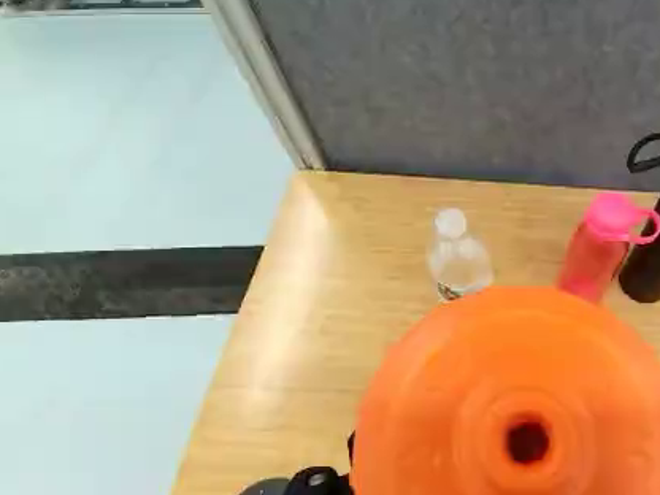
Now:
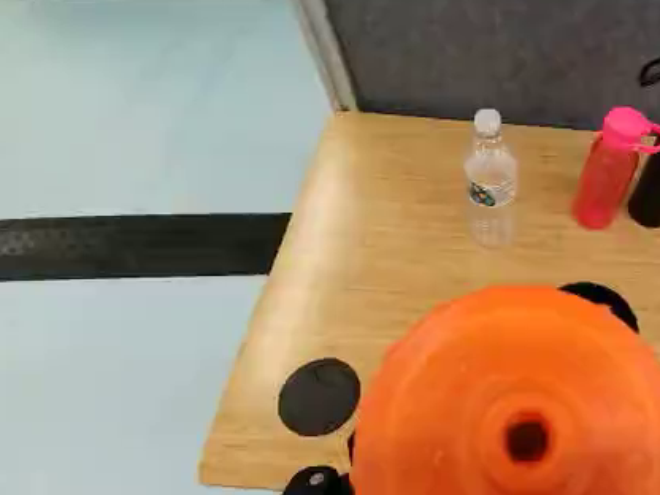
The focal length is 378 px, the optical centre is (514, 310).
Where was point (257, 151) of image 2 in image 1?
[238, 179]
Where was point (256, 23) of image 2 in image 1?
hidden
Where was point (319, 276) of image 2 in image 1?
[273, 374]
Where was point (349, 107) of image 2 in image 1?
[313, 165]
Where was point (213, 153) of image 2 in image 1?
[192, 181]
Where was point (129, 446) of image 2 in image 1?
out of view
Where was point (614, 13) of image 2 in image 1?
[601, 72]
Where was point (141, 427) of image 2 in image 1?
[114, 481]
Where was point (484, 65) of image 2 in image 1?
[459, 124]
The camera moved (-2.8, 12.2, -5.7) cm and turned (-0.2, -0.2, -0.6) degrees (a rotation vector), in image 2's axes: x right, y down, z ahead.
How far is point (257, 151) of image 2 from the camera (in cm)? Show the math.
Match in image 1: (238, 179)
Lens distortion: small
With the camera's turn undone = (238, 179) rotated by (0.2, 0.2, 0.6) degrees = (241, 175)
Disparity in y = 175 − 151 = 24 px
Pixels from centre = 175 − 310 = -135 px
Depth = (focal length × move down − pixels from centre × move ahead) / disparity = (378 × 12.2 − (-135) × (-5.7)) / 24 = (4611.6 − 769.5) / 24 = 3842.1 / 24 = 160.1 cm
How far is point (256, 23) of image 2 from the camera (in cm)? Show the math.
Match in image 1: hidden, so can't triangulate
Estimated depth ≈ 199.4 cm
